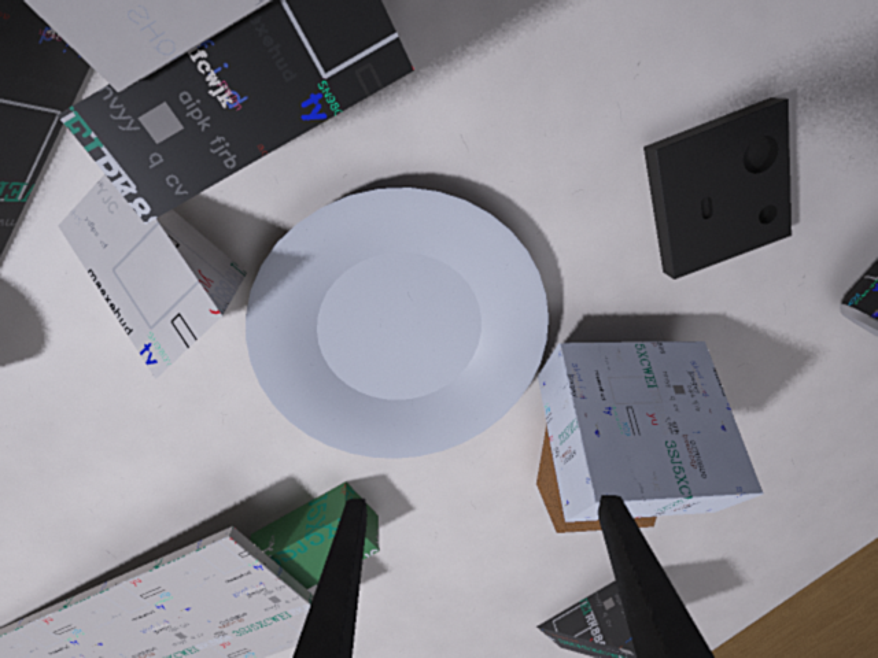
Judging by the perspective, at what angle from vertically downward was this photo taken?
About 27°

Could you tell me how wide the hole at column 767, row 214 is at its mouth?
About 12 mm

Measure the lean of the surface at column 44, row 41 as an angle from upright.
About 22°

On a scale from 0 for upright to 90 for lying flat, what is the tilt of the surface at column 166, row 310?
About 55°

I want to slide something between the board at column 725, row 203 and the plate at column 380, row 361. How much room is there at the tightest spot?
About 79 mm

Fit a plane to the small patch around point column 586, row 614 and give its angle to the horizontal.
About 90°

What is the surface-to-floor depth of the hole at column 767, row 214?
About 7 mm

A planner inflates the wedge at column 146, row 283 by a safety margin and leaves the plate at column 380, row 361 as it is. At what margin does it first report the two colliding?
About 6 mm

